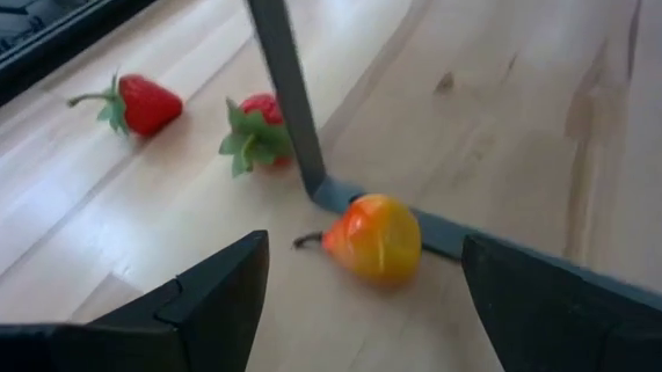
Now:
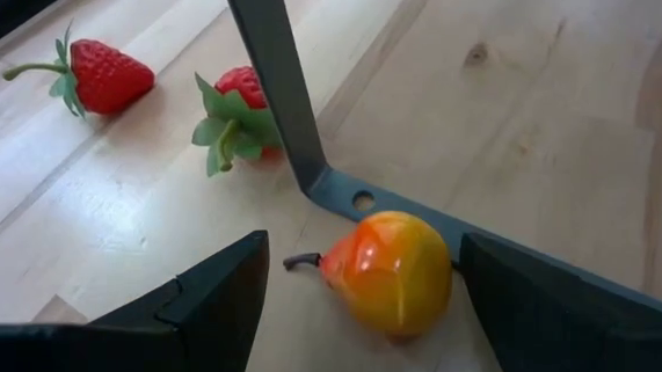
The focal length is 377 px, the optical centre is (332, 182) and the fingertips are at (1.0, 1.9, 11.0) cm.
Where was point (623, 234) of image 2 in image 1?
[550, 218]
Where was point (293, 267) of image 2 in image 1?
[301, 244]
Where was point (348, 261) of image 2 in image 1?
[342, 232]
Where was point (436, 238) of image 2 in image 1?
[407, 212]
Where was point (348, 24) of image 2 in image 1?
[343, 60]
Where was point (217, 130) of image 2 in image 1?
[240, 142]
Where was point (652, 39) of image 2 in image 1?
[581, 71]
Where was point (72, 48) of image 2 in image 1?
[120, 80]
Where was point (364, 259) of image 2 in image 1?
[354, 229]
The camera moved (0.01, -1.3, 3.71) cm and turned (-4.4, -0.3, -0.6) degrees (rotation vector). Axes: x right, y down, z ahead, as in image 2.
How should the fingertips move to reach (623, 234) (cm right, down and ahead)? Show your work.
Match in image 1: (550, 218)
Lens distortion: small
Without the rotation = (550, 218) rotated by (4.4, 0.3, 0.6) degrees = (551, 191)
Shift in x = 551 − 623 = -72 px
Pixels from centre = 551 − 332 = 219 px
Depth = (focal length × move right − pixels from centre × move ahead) ÷ shift = (377 × 0.01 − 219 × 3.71) ÷ (-72) = (3.77 − 812.49) ÷ (-72) = -808.72 ÷ (-72) = 11.2 cm
Right of the camera ≈ 8.8 cm
Down from the camera ≈ 1.6 cm
Offset = (right, down, depth) − fingertips = (8.8, 1.6, 11.2) − (1.0, 1.9, 11.0) = (7.8, -0.3, 0.2) cm
Would closing now pinch that exact spot? no
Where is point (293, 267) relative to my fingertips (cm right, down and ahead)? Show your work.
Match in image 1: (301, 244)
Lens distortion: small
Without the rotation = (301, 244) rotated by (4.4, 0.3, 0.6) degrees = (303, 214)
Shift in y = 214 − 267 = -53 px
Pixels from centre = 214 − 182 = 32 px
Depth = (focal length × move down − pixels from centre × move ahead) ÷ shift = (377 × (-1.3) − 32 × 3.71) ÷ (-53) = (-490.1 − 118.72) ÷ (-53) = -608.82 ÷ (-53) = 11.5 cm
Right of the camera = (x − centre x) × depth ÷ focal length = (293 − 332) × 11.5 ÷ 377 = -1.2 cm
Down from the camera = (y − centre y) × depth ÷ focal length = (267 − 182) × 11.5 ÷ 377 = 2.6 cm
Offset = (right, down, depth) − fingertips = (-1.2, 2.6, 11.5) − (1.0, 1.9, 11.0) = (-2.2, 0.7, 0.5) cm
Would closing now pinch that exact spot? maybe
